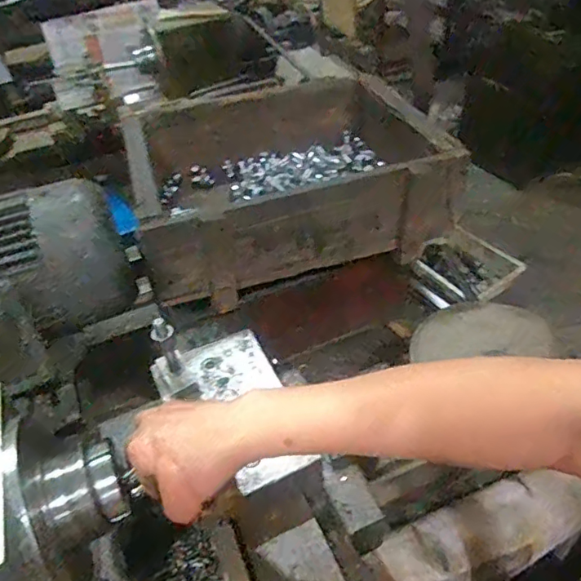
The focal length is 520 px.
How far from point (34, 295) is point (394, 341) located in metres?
0.514

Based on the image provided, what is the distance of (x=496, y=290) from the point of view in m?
0.834

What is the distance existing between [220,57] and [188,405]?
3.435ft

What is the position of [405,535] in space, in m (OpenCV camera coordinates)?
(0.124, 0.262, 0.561)

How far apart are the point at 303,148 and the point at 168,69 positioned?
0.545m

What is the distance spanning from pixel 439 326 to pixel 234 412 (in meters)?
0.346

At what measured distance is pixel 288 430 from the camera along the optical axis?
35.1 cm

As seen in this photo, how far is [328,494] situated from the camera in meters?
0.491

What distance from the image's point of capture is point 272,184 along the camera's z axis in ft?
2.391

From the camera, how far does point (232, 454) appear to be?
361mm

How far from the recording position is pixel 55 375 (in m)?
0.650

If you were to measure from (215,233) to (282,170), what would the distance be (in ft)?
0.660

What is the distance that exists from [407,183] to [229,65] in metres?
0.795

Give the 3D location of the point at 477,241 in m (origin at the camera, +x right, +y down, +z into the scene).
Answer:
(0.319, -0.083, 0.893)

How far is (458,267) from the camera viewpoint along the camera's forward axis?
88.8 centimetres

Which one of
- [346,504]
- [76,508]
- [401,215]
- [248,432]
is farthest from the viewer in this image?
[401,215]

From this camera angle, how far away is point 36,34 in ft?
8.072

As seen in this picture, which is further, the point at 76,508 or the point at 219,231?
the point at 219,231

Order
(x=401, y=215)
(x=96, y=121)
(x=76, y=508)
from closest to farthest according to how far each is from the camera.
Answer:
1. (x=76, y=508)
2. (x=401, y=215)
3. (x=96, y=121)

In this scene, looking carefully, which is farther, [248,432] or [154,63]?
[154,63]

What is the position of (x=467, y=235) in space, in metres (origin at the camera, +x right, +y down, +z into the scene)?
(0.304, -0.094, 0.897)

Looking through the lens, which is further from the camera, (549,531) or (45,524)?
(549,531)

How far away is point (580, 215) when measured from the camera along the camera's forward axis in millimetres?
693
